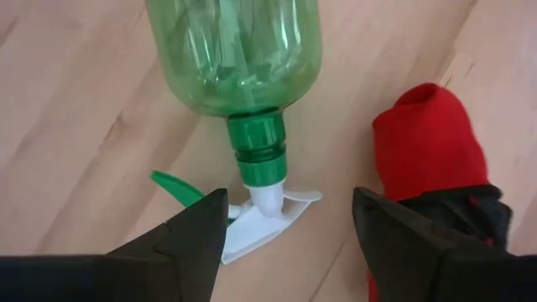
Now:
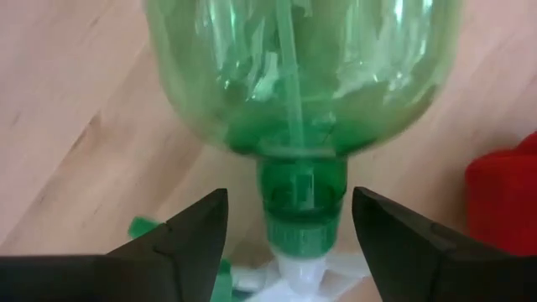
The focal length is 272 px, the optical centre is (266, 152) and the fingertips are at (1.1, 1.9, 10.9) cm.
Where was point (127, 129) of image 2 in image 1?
[142, 120]
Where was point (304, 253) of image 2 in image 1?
[265, 183]
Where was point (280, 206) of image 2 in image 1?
[244, 151]
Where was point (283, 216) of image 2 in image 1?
[246, 159]
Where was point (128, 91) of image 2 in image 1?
[141, 95]
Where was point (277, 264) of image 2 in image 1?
[250, 196]
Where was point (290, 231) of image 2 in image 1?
[252, 167]
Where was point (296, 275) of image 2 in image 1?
[262, 201]
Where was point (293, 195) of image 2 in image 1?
[251, 140]
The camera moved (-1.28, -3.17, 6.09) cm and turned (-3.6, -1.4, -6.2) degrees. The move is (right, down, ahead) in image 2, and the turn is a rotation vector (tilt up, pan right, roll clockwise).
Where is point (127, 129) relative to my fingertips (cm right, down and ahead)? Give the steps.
Same point in image 1: (142, 120)
Lens distortion: small
Without the rotation = (142, 120) rotated by (3.6, 1.4, 6.2) degrees = (154, 90)
Parallax in y = 90 - 129 = -39 px
Pixels from centre = 90 - 152 = -62 px
Depth = (focal length * move down - pixels from centre * move ahead) / parallax = (272 * (-3.17) - (-62) * 6.09) / (-39) = (-862.24 - (-377.58)) / (-39) = -484.66 / (-39) = 12.4 cm
Right of the camera = (x - centre x) * depth / focal length = (127 - 266) * 12.4 / 272 = -6.3 cm
Down from the camera = (y - centre y) * depth / focal length = (129 - 152) * 12.4 / 272 = -1.0 cm
From the fingertips = (right, down, depth) - fingertips = (-6.3, -1.0, 12.4) - (1.1, 1.9, 10.9) = (-7.4, -2.9, 1.5) cm
Between the fingers? no
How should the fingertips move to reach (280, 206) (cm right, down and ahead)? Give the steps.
Same point in image 1: (244, 151)
Lens distortion: small
Without the rotation = (244, 151) rotated by (3.6, 1.4, 6.2) degrees = (252, 132)
Parallax in y = 132 - 206 = -74 px
Pixels from centre = 132 - 152 = -20 px
Depth = (focal length * move down - pixels from centre * move ahead) / parallax = (272 * (-3.17) - (-20) * 6.09) / (-74) = (-862.24 - (-121.8)) / (-74) = -740.44 / (-74) = 10.0 cm
Right of the camera = (x - centre x) * depth / focal length = (280 - 266) * 10.0 / 272 = 0.5 cm
Down from the camera = (y - centre y) * depth / focal length = (206 - 152) * 10.0 / 272 = 2.0 cm
From the fingertips = (right, down, depth) - fingertips = (0.5, 2.0, 10.0) - (1.1, 1.9, 10.9) = (-0.6, 0.1, -0.9) cm
Between the fingers? yes
